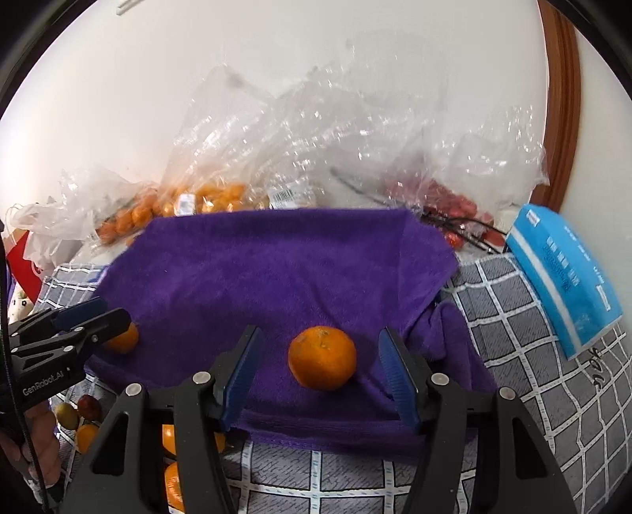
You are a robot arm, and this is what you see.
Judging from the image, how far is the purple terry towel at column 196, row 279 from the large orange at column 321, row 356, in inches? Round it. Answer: 6
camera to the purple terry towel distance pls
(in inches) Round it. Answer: 9
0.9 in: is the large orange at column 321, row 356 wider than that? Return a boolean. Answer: True
